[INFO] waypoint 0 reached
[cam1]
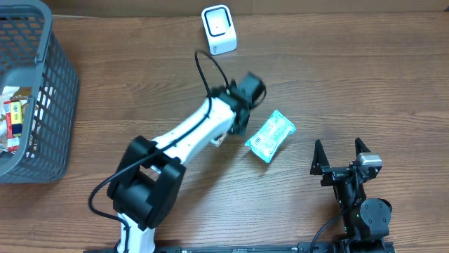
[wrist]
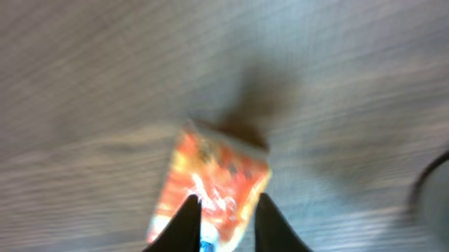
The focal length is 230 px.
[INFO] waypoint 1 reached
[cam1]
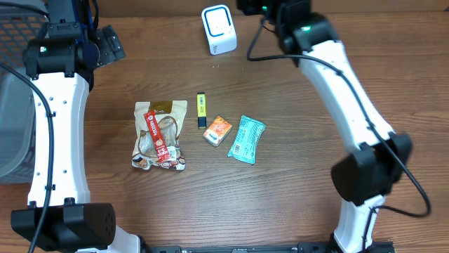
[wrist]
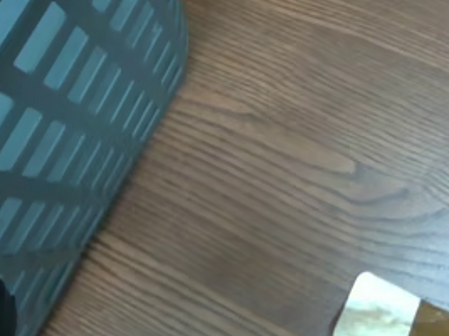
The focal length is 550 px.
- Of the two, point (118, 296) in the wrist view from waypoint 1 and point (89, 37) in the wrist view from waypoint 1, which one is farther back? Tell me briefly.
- The more distant is point (118, 296) in the wrist view from waypoint 1.
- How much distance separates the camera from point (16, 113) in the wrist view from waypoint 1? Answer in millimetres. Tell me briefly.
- About 229 millimetres.
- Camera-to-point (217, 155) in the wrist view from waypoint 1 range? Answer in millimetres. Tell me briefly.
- It's 401 millimetres away.
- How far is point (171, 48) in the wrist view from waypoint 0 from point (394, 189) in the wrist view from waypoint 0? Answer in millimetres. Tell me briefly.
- My estimate is 152 millimetres.
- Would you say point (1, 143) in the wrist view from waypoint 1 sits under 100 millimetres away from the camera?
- no
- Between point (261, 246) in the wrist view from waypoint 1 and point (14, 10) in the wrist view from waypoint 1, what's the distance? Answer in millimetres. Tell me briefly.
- Just about 237 millimetres.
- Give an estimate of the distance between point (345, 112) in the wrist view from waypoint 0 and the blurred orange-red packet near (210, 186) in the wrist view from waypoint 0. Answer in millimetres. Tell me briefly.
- That's roughly 85 millimetres.
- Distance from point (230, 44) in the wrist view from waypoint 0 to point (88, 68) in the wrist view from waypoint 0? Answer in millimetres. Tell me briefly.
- 92 millimetres or so.
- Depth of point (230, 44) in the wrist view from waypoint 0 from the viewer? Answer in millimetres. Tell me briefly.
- Around 127 millimetres.
